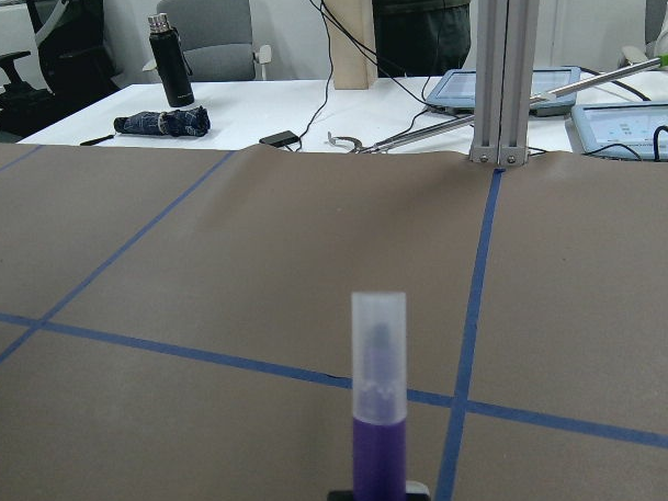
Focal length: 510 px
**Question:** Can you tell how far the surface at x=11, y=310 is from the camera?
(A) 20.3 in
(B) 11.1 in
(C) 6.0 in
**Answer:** (A)

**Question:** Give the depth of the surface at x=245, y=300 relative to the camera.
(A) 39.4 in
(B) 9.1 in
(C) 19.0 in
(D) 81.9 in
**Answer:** (C)

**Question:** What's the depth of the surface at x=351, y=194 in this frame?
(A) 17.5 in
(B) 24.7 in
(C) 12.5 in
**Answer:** (B)

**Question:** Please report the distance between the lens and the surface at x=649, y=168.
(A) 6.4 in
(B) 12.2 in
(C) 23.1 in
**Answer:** (C)

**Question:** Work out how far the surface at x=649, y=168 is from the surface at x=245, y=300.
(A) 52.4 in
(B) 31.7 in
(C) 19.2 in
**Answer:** (C)

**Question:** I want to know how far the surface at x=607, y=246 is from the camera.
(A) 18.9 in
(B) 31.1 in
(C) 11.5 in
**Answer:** (A)

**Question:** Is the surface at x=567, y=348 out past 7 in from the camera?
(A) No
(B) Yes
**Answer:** (B)

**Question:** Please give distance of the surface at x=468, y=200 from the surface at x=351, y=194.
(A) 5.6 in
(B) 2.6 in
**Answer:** (A)

